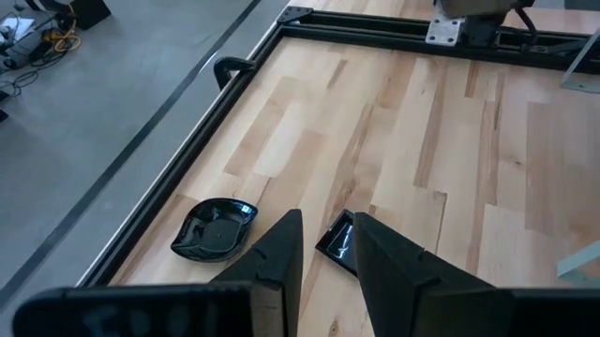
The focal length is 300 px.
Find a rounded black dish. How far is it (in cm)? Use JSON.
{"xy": [211, 238], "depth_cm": 37.3}
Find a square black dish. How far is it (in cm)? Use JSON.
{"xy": [336, 242], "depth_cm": 35.8}
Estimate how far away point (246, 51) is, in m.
2.083
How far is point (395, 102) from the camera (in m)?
0.486
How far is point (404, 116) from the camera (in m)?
0.467
